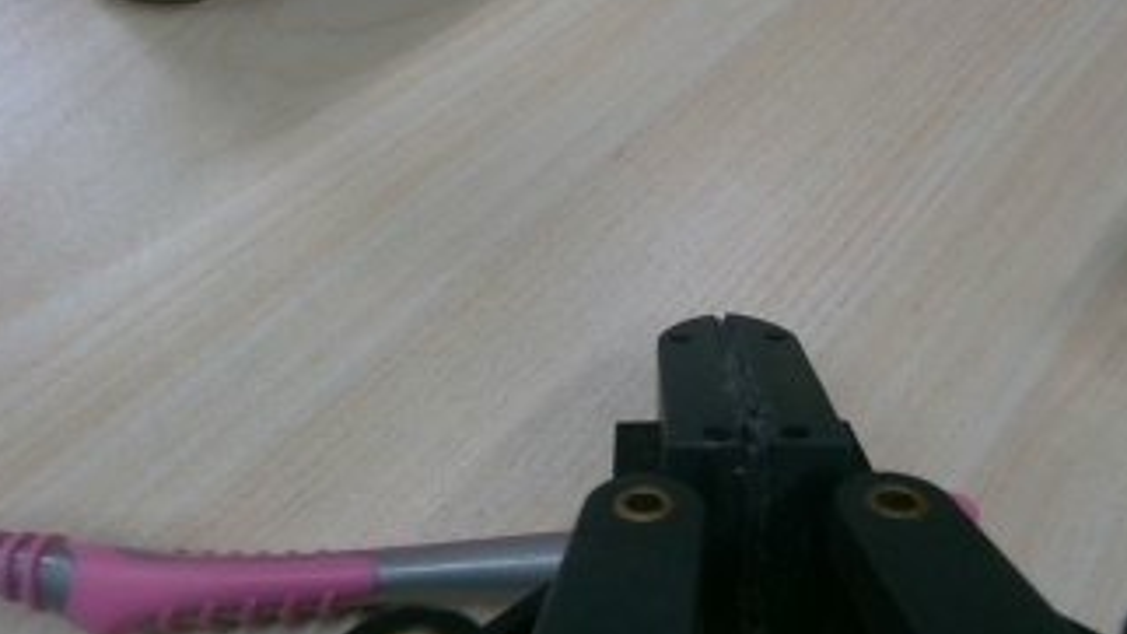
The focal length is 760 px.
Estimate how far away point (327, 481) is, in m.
0.111
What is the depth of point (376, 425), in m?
0.115
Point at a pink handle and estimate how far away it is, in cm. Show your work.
Location: (162, 593)
Endpoints: (72, 591), (341, 601)
Apparent size = √((341 - 72)² + (601 - 591)²) = 269 px
Actual size ≈ 3.2 cm
Depth = focal length × actual size / apparent size = 760 × 3.2 / 269 = 9.0 cm
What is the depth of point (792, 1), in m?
0.160
